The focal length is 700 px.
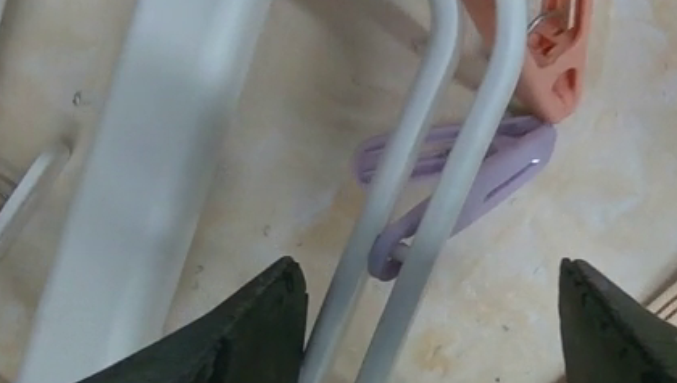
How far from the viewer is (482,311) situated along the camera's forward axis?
8.06 inches

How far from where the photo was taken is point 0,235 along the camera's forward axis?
198 mm

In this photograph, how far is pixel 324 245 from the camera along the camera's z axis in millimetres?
201

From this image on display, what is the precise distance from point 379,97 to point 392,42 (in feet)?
0.051

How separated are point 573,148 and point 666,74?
1.38 inches

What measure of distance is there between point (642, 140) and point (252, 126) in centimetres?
11.2

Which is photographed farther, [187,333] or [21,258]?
[21,258]

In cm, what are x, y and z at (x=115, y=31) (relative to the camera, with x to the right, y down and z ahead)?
(-5.8, -4.2, 19.2)

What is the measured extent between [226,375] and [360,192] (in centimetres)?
11.0

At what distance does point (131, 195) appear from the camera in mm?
156

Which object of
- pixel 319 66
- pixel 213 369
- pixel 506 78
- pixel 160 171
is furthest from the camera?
pixel 319 66

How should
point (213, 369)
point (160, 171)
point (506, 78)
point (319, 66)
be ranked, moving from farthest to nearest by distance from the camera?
point (319, 66)
point (160, 171)
point (506, 78)
point (213, 369)

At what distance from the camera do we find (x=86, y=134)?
196mm

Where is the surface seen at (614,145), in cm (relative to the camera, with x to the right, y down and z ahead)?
(8.1, -1.3, 19.6)

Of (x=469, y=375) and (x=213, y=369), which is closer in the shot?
(x=213, y=369)

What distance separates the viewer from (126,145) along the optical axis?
0.156m

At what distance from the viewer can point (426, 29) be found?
0.190 meters

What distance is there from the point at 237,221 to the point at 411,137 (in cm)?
8.0

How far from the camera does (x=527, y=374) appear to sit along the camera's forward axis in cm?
20.8

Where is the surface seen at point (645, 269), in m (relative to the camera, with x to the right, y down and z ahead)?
(0.094, 0.024, 0.202)

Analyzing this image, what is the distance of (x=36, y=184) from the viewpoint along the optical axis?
0.648 ft

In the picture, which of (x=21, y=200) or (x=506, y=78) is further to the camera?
(x=21, y=200)
